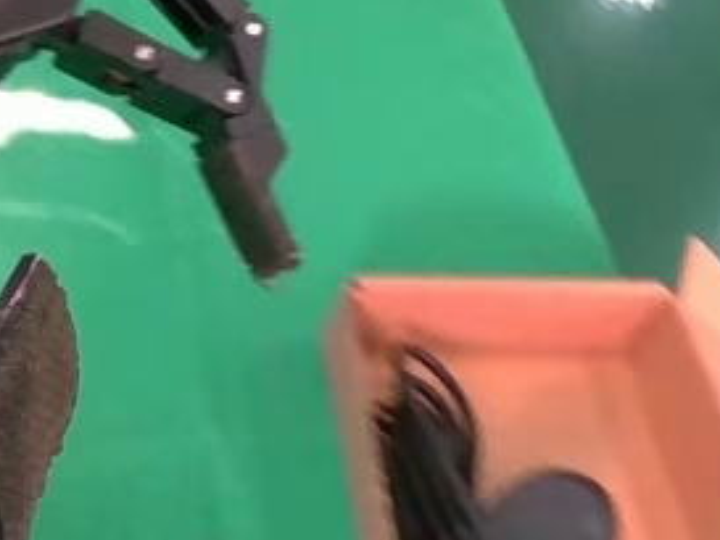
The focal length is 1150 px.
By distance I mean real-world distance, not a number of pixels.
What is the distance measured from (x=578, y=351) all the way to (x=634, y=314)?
0.035 metres

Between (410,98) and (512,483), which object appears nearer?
(512,483)

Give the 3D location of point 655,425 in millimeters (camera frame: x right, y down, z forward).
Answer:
(156, 82, 612)

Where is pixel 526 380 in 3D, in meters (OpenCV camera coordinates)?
(0.086, 0.057, 0.603)

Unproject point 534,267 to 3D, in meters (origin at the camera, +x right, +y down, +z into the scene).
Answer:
(0.100, -0.002, 0.664)

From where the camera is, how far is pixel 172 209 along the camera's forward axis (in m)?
0.607

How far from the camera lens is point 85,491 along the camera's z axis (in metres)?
0.498

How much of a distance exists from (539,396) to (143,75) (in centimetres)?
36.3

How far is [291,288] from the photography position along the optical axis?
1.968ft

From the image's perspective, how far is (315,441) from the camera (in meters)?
0.548

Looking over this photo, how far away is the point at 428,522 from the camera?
0.507 metres

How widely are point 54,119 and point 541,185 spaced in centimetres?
29.3

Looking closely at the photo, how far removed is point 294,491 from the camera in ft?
1.733

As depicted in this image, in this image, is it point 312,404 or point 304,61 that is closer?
point 312,404

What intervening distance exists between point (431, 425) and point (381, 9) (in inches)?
13.48

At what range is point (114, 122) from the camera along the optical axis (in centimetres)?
63.1

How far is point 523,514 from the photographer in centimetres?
52.6

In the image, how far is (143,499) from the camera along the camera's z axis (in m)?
0.504

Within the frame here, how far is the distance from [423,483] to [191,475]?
10.3 cm

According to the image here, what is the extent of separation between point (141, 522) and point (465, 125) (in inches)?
13.36

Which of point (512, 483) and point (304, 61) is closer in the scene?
point (512, 483)
